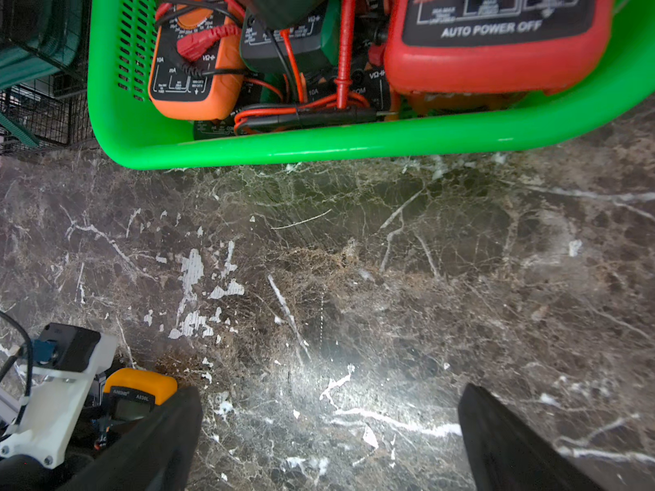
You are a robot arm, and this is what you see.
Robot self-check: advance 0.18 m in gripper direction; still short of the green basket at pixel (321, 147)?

no

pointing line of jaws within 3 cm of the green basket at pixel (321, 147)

no

